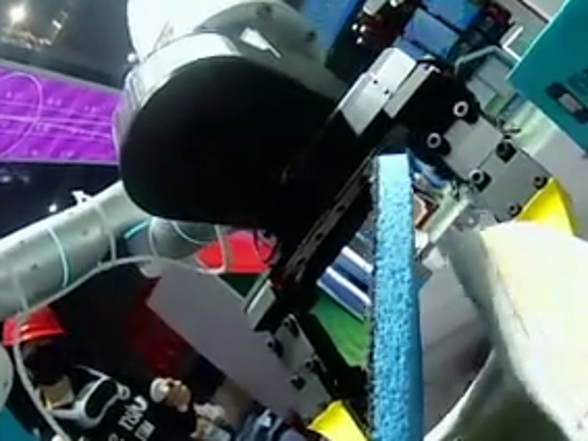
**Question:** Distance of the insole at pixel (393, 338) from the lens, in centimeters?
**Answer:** Depth: 7.6 cm.

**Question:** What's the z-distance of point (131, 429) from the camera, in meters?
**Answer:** Roughly 1.142 m.

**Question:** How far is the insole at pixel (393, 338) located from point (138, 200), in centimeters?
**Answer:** They're about 11.2 cm apart.

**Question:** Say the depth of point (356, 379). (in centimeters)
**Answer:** Approximately 16.5 cm.

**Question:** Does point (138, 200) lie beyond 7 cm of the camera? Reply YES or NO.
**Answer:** YES

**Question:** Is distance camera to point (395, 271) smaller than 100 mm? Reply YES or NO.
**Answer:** YES

